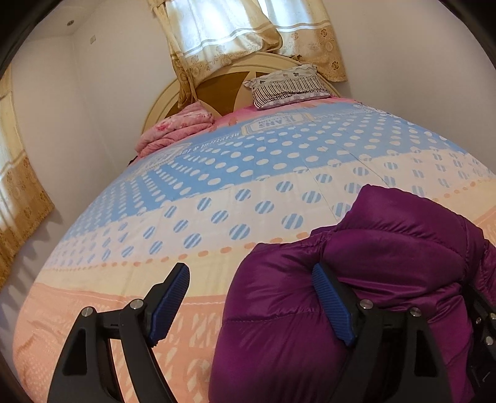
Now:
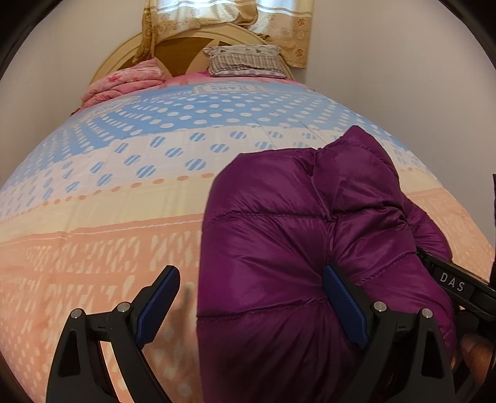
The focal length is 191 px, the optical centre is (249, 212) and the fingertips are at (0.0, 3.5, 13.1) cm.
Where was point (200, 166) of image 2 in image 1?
[243, 234]
